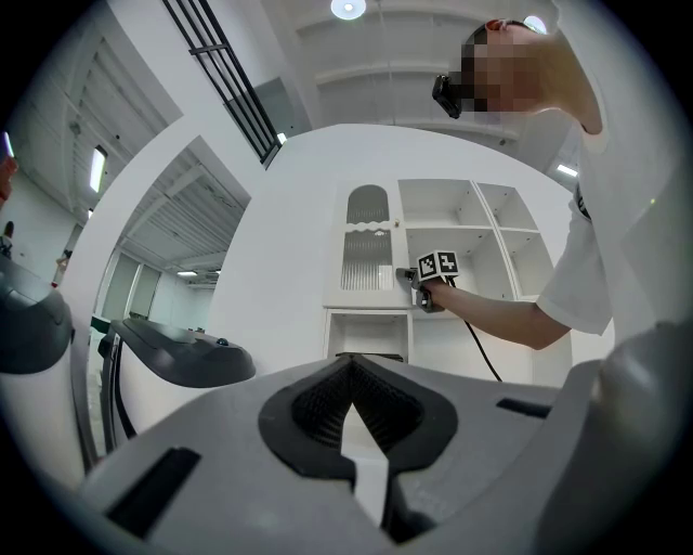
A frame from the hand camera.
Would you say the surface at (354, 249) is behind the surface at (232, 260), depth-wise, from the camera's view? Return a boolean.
false
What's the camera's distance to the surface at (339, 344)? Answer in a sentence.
In camera coordinates, the surface at (339, 344) has a depth of 64.9 centimetres.
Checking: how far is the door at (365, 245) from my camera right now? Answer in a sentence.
The photo places the door at (365, 245) at a depth of 61.4 centimetres.
